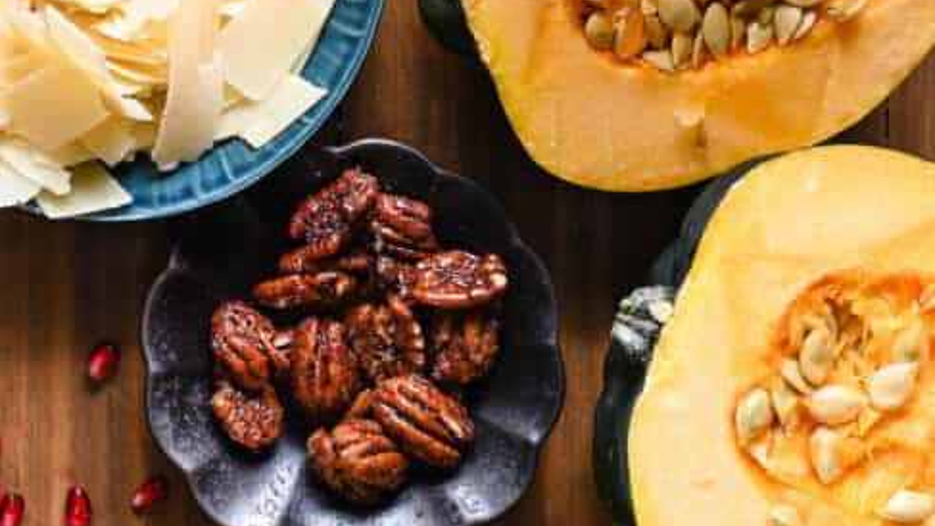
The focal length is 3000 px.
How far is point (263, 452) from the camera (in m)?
0.760
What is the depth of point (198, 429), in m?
0.759
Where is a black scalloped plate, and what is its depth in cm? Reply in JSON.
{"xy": [283, 473], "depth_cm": 76.2}
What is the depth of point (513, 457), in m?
0.756
